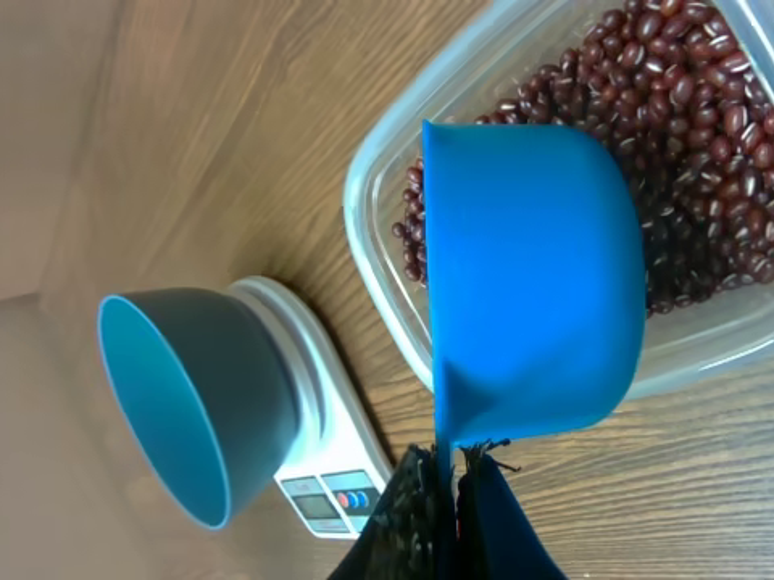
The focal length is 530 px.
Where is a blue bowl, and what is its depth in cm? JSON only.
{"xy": [194, 363], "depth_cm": 28.8}
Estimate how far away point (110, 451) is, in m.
0.919
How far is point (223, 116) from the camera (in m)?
0.380
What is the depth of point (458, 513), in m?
0.074
